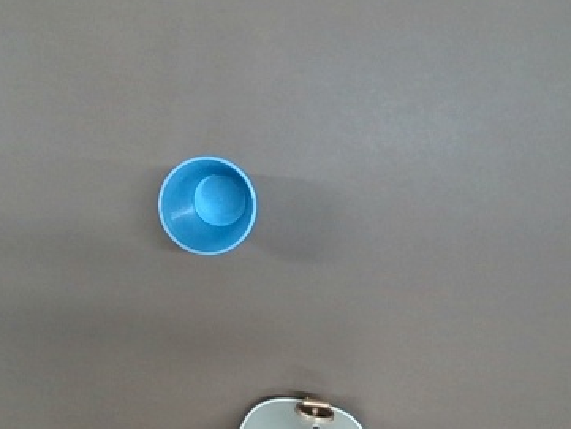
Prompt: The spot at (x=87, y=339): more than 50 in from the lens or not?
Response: No.

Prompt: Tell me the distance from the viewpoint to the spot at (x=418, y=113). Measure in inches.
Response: Approx. 24.1 in.

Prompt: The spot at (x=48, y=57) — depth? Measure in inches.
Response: Approx. 24.1 in.

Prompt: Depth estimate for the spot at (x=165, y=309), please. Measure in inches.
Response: Approx. 24.8 in.

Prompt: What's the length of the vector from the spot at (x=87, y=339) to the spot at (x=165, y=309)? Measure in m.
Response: Approx. 0.090 m.

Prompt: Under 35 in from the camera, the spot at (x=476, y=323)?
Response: Yes.

